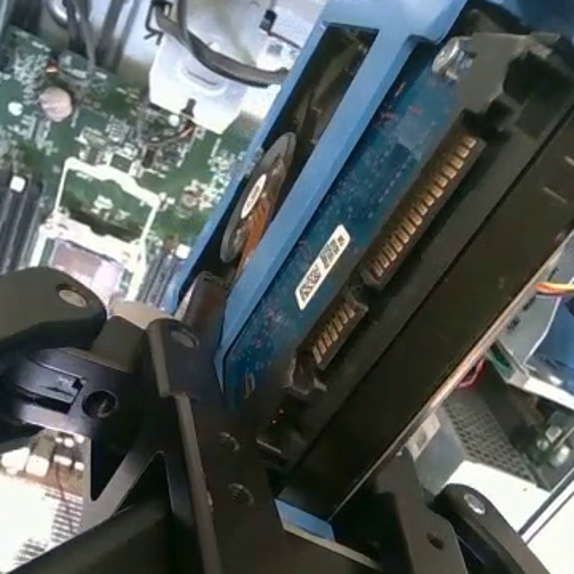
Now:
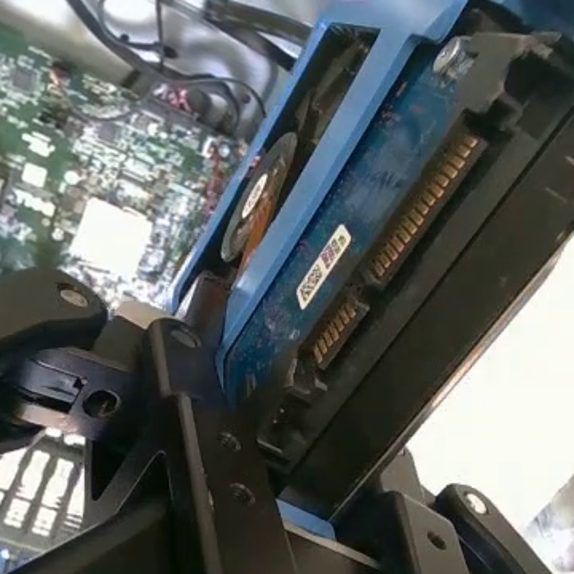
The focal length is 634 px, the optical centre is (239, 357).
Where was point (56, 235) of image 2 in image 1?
hidden
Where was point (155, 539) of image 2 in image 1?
on the gripper
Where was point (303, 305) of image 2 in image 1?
moved
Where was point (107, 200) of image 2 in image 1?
hidden
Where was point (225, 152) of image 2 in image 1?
hidden
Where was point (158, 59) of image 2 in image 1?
hidden
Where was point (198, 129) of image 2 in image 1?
hidden
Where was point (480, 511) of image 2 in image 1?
on the gripper
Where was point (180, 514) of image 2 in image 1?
on the gripper
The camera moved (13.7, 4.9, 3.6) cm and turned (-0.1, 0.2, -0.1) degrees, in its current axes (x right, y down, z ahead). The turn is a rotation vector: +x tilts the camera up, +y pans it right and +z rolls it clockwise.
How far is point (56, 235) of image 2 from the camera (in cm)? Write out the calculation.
Same point in image 1: hidden, so can't triangulate
Depth: about 44.6 cm
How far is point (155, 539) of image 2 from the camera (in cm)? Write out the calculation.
Same point in image 1: it moves with the camera, so can't triangulate
Depth: about 7.9 cm
